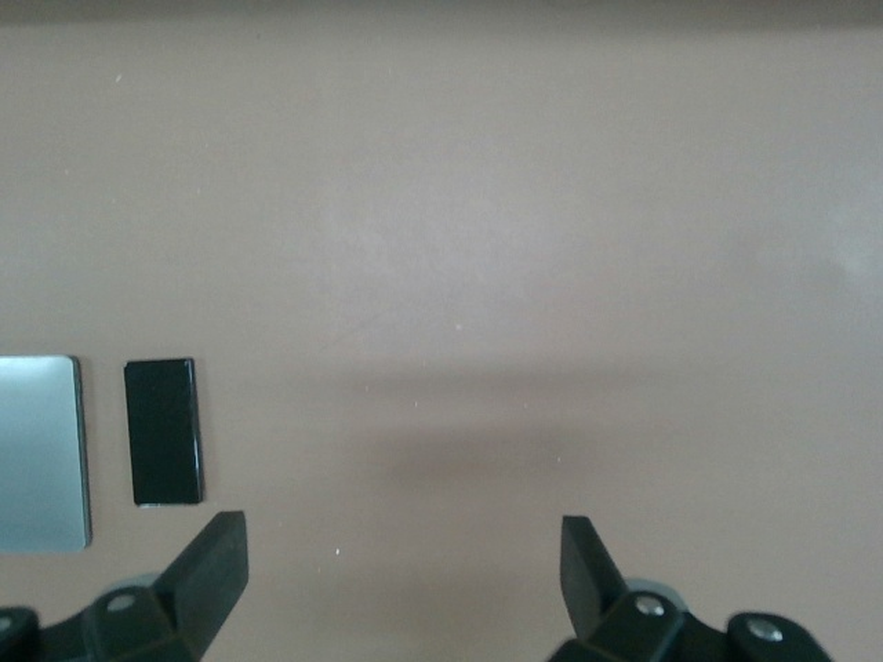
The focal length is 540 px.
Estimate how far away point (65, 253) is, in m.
0.557
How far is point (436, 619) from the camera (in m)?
0.581
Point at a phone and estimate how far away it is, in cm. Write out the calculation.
Position in the image: (166, 430)
Endpoints: (159, 360), (169, 504)
Span in pixels = sqrt((169 - 159)**2 + (504 - 360)**2) = 144 px
Real span ~ 15.6 cm
Distance = focal length * real span / span in pixels = 540 * 15.6 / 144 = 58.5 cm
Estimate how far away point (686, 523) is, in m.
0.572
